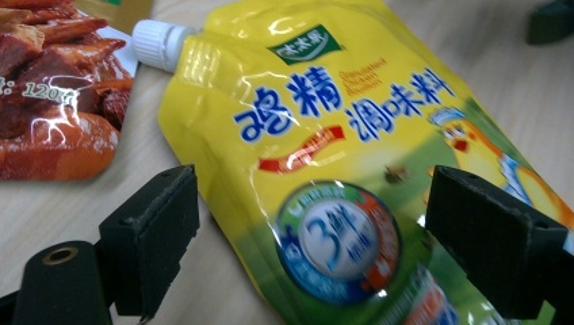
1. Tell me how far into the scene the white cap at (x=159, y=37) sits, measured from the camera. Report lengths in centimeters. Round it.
13 centimeters.
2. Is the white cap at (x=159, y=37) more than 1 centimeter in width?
Yep.
